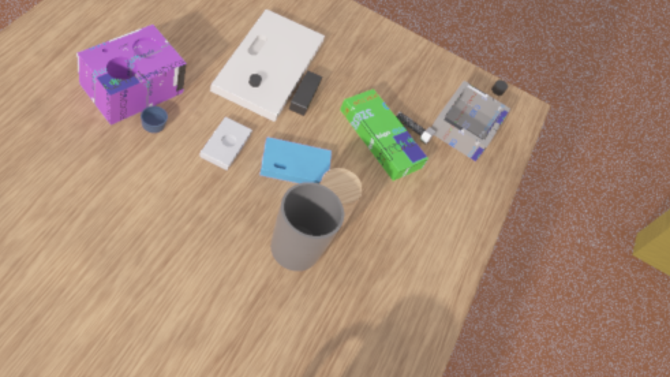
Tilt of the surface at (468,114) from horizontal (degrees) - 1 deg
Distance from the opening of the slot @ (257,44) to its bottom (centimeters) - 0.8 centimetres
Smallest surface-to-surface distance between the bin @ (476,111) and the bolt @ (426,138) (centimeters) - 0.5 centimetres
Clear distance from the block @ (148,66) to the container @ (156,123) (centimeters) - 0.7 centimetres
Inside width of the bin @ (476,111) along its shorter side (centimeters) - 5.6 centimetres
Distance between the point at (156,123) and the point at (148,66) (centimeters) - 6.7 centimetres
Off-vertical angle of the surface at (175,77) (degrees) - 0 deg
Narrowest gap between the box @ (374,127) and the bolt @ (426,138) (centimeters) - 0.9 centimetres
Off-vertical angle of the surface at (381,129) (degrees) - 90 deg
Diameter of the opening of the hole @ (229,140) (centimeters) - 1.8 centimetres
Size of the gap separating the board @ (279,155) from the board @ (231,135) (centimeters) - 2.0 centimetres
